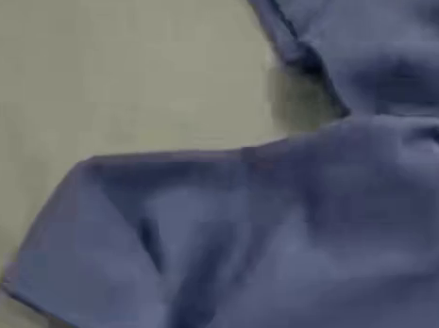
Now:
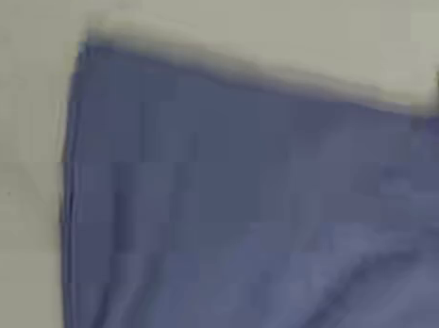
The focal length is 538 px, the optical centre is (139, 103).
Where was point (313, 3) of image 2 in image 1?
out of view
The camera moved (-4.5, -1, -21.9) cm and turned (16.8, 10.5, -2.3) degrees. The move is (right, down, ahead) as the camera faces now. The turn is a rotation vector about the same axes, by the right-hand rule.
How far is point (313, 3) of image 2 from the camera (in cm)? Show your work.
In image 1: out of view, so can't triangulate
Depth ≈ 76.1 cm
